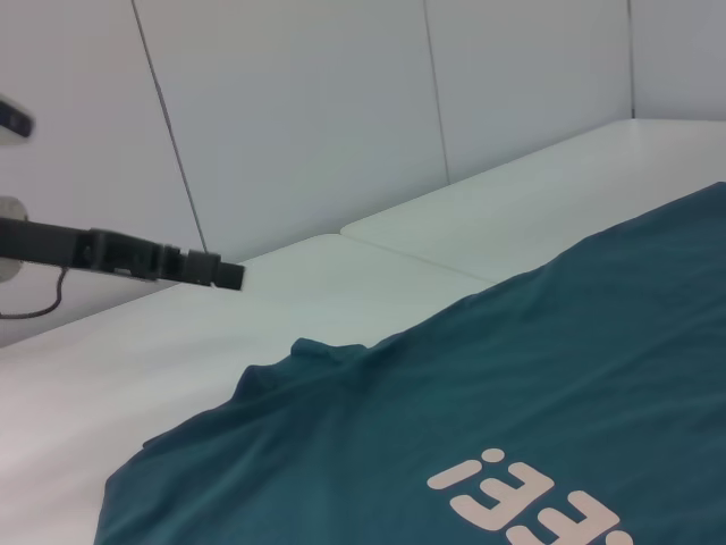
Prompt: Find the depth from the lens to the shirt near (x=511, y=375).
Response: 48.9 centimeters

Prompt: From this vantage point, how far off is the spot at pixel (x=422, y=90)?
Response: 100.3 centimeters

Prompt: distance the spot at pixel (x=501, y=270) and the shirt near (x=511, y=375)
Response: 21.0 centimeters

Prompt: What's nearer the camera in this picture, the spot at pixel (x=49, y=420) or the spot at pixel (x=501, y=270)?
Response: The spot at pixel (x=49, y=420)

